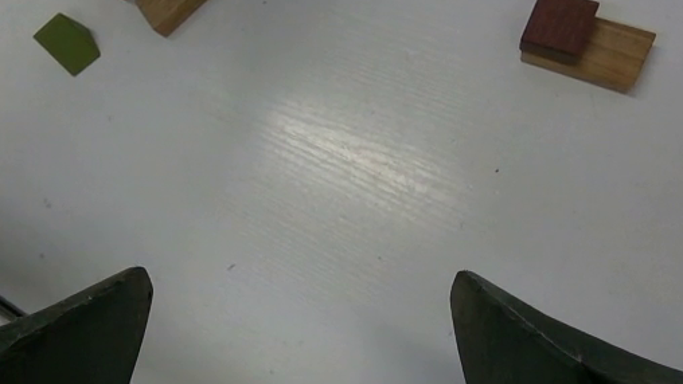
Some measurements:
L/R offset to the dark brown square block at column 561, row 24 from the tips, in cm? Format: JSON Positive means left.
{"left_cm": -13.0}
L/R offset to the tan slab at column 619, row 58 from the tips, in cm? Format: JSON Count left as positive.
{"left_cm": -16.2}
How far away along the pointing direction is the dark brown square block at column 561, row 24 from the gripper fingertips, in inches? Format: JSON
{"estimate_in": 6.7}
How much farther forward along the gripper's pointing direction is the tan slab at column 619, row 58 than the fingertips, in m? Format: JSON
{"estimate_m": 0.159}
